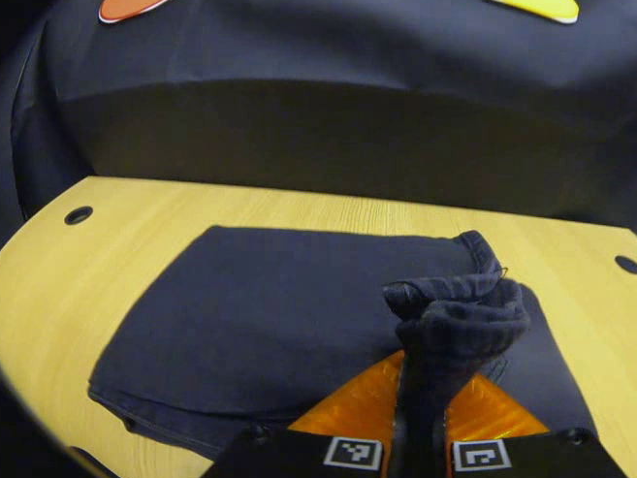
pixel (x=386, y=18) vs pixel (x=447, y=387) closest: Pixel (x=447, y=387)
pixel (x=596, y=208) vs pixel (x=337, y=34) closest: Pixel (x=337, y=34)
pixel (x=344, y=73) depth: 12.2 inches
